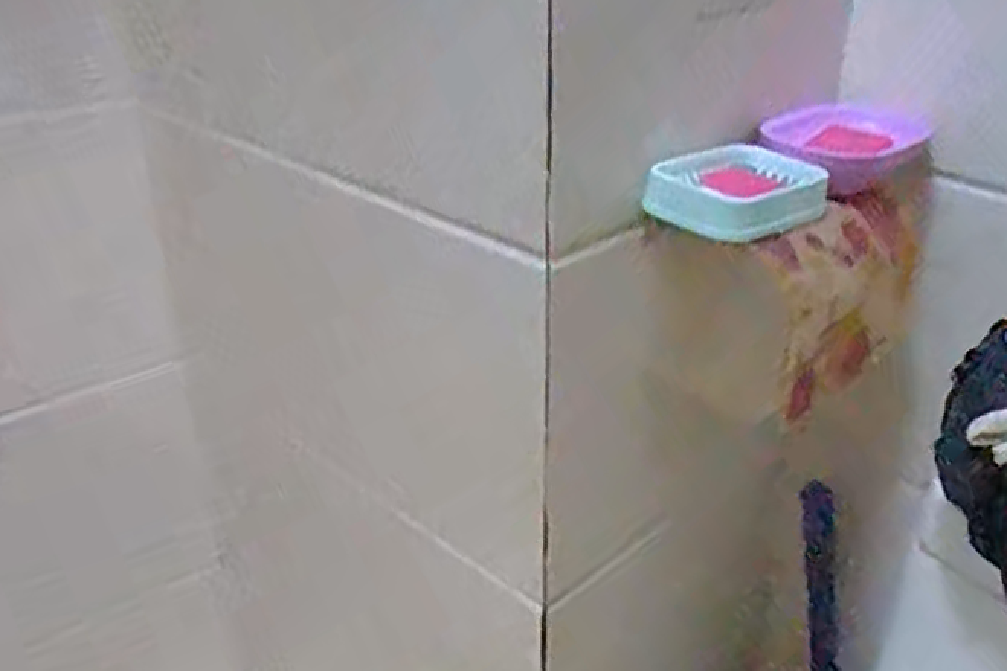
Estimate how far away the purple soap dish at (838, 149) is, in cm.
77.8
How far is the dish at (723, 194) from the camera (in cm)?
67.9
